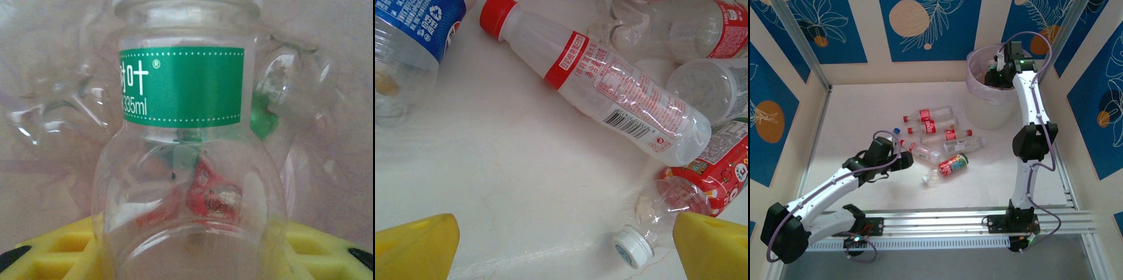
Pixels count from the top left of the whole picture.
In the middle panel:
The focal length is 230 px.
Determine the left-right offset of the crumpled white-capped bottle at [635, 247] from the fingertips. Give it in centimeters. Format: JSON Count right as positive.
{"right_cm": 5.7}
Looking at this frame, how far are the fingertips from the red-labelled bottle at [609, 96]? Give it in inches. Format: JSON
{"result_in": 4.2}
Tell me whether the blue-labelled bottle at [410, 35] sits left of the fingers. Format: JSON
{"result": true}
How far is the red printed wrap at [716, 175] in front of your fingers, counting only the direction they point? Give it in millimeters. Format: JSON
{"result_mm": 101}
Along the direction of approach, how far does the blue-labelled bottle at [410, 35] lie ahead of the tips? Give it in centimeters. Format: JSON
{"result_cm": 5.6}
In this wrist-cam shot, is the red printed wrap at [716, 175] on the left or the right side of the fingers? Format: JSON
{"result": "right"}
